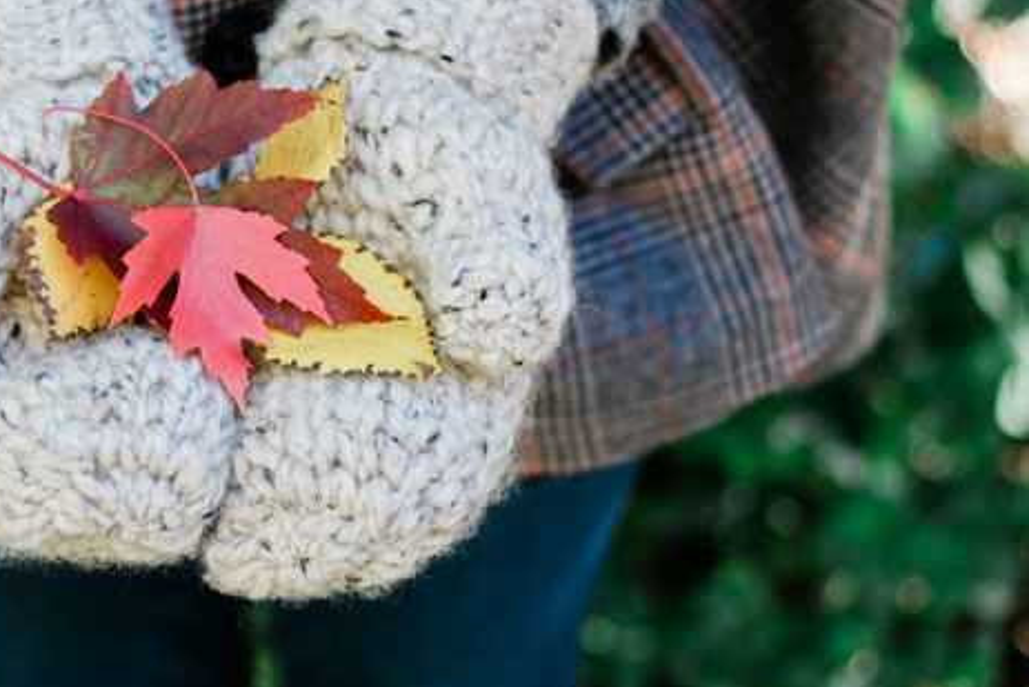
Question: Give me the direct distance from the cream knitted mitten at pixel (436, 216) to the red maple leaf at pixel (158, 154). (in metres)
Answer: 0.098 metres

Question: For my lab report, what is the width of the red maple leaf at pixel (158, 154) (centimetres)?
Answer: 7.7 centimetres

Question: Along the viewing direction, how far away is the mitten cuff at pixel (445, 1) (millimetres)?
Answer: 984 millimetres

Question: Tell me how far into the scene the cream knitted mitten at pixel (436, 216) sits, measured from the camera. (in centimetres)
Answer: 94.3 centimetres

